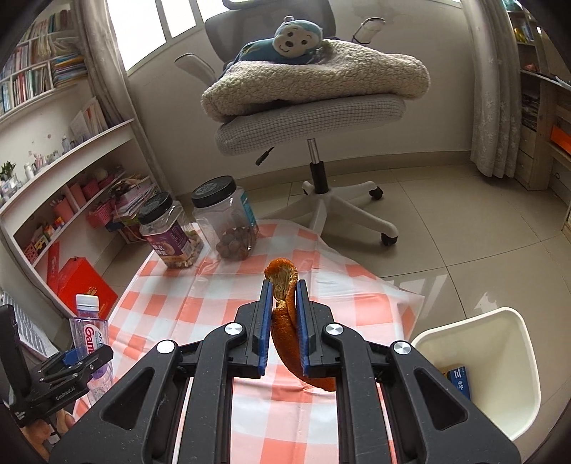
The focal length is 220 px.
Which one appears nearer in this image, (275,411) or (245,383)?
(275,411)

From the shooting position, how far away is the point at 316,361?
6.4 cm

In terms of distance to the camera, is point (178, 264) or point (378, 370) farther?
point (178, 264)

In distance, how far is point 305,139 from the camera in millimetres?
429

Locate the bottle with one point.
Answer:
(90,338)

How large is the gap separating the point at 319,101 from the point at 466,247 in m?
0.697

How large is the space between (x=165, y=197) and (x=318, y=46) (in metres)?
0.503

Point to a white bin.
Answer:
(496, 367)

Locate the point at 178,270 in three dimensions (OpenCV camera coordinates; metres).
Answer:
(-0.258, 0.090, 0.483)

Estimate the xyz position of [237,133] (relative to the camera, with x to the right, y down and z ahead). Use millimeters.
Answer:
(-97, -202, 407)

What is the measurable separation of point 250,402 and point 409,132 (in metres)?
1.336

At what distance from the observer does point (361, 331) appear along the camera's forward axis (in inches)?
10.74

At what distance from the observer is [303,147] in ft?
3.843

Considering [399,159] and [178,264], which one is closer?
[178,264]

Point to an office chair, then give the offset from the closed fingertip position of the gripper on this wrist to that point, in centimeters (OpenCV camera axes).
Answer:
[311,118], offset (4.8, -26.1, 25.8)

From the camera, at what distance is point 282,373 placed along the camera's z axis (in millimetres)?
254

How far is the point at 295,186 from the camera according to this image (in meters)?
1.242

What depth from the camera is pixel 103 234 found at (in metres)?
1.152

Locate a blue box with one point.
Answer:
(459, 380)

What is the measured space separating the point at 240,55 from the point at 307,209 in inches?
22.53

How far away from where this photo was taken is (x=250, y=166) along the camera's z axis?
1259mm
